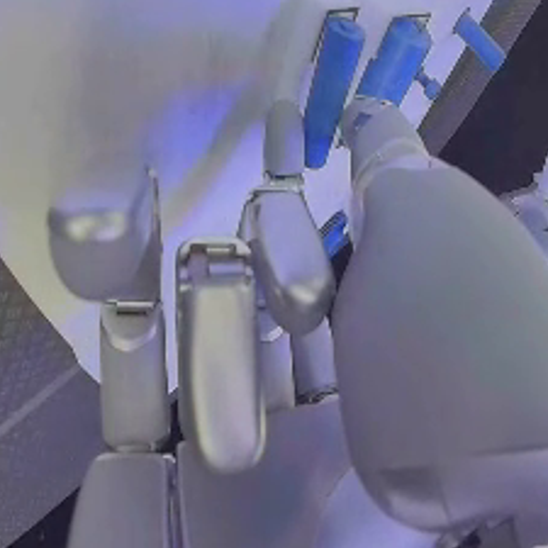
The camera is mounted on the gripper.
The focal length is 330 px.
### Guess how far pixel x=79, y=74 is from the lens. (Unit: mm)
70 millimetres

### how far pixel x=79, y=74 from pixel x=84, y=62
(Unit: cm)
0.3 centimetres

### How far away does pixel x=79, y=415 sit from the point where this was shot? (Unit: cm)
21.4 centimetres

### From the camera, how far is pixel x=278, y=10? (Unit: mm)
97 millimetres

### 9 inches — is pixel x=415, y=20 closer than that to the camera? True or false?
True

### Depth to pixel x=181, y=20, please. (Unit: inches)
3.1 inches

